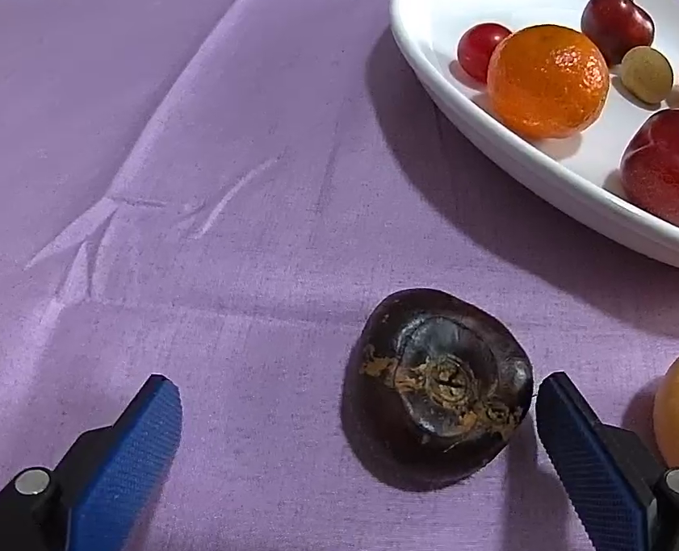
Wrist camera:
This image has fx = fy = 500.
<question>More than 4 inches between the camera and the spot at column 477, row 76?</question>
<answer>Yep</answer>
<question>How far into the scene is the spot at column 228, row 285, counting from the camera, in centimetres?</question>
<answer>Approx. 14.9 centimetres</answer>
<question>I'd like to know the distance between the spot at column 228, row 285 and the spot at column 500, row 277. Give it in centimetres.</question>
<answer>Approx. 8.4 centimetres</answer>
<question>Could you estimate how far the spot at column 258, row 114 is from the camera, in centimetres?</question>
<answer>Approx. 19.8 centimetres</answer>
